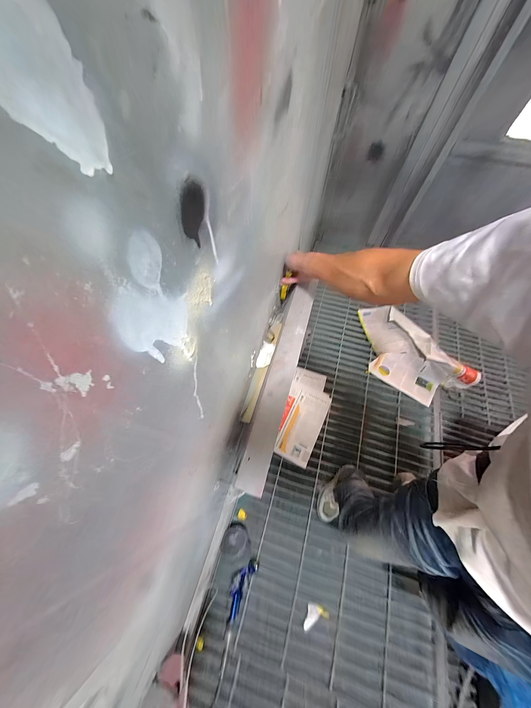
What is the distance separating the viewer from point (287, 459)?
1156mm

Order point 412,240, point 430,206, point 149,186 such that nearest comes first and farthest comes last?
1. point 149,186
2. point 430,206
3. point 412,240

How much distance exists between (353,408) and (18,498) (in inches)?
51.83

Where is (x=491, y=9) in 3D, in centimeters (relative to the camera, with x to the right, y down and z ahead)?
(79.8, -121.6, 81.5)

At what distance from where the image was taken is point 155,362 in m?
0.161

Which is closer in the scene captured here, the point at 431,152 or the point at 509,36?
the point at 509,36

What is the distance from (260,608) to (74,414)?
126.0 centimetres

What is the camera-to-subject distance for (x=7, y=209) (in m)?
0.069

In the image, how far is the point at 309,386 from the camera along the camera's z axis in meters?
1.283

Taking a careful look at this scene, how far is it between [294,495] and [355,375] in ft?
2.337

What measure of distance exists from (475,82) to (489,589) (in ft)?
5.504

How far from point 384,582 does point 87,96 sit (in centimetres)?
146.4

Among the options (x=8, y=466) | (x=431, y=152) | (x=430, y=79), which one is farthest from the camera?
(x=431, y=152)

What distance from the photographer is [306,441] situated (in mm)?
1186

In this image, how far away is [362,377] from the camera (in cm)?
133.8

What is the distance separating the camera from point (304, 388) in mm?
1273

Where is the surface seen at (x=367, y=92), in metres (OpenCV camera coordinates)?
(0.414, -1.060, 0.933)

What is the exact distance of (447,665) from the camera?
32.39 inches

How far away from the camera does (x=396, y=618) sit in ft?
2.975

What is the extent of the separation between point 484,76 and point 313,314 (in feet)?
3.892

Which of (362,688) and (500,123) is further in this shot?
(500,123)

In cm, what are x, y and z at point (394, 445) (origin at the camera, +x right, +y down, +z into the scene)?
(65.8, 46.4, 117.4)

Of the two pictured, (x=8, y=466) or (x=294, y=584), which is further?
(x=294, y=584)
